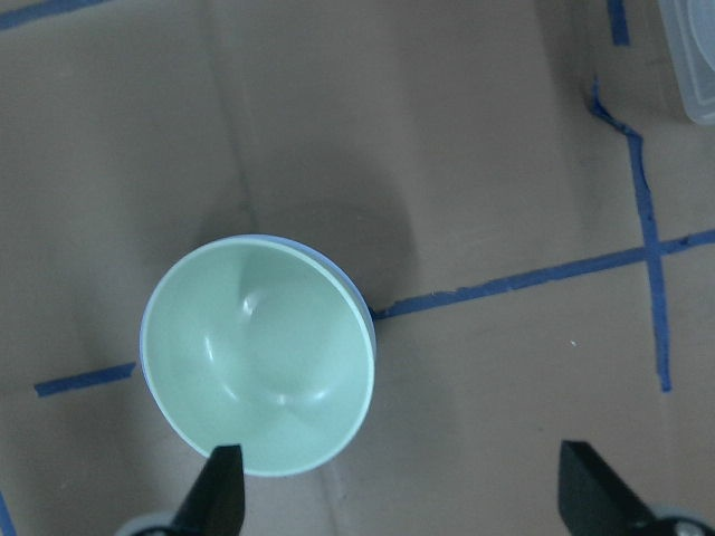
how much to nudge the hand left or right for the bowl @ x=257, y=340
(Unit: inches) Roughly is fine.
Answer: left by 3 inches
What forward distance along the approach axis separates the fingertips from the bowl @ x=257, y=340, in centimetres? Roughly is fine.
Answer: roughly 19 centimetres
